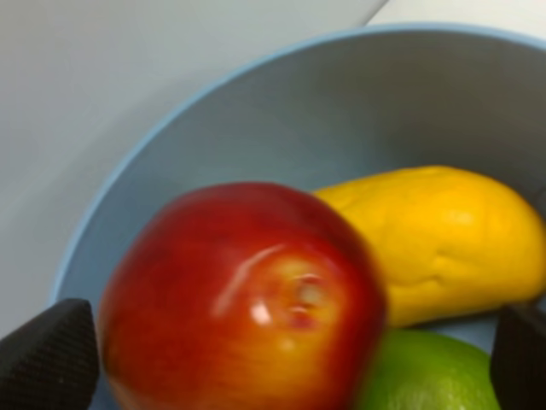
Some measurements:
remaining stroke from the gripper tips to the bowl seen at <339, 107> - 0.110 metres
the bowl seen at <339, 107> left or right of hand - right
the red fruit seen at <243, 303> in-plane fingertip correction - 0.011 metres left / 0.013 metres up
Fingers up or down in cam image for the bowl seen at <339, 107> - up
